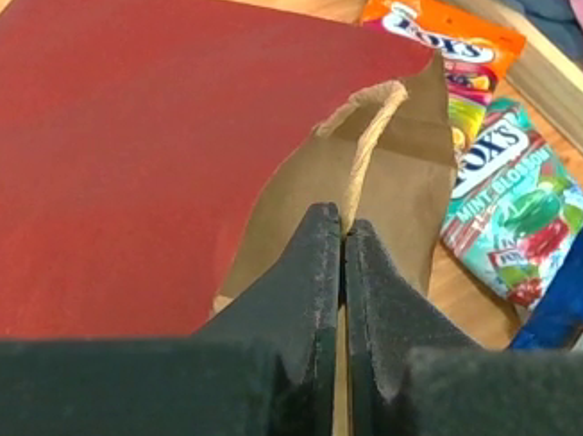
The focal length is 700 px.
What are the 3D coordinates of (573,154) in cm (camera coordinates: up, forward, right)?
(5.4, 57.6, 24.0)

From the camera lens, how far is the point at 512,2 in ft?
1.812

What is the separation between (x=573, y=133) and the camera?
0.570 m

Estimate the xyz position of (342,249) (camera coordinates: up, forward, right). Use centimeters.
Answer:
(-0.5, 12.1, 0.9)

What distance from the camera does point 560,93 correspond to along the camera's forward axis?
0.553m

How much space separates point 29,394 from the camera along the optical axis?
0.116ft

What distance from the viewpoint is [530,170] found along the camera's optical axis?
1.735 feet

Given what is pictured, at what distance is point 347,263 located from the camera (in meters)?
0.113

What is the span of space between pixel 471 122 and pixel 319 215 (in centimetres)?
39.5

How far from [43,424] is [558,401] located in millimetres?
24

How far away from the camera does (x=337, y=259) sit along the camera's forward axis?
11.5 centimetres

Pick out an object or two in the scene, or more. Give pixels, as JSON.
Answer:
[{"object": "thin beige loop handle", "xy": [362, 127]}]

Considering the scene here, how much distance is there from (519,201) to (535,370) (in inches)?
20.23

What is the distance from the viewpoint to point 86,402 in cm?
3.5
